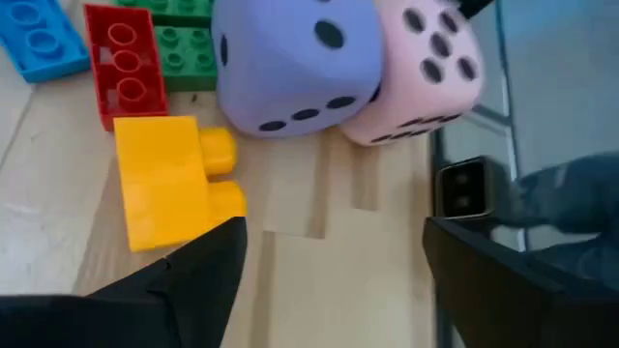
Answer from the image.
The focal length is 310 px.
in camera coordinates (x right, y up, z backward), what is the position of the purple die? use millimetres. (-5, 62, -149)
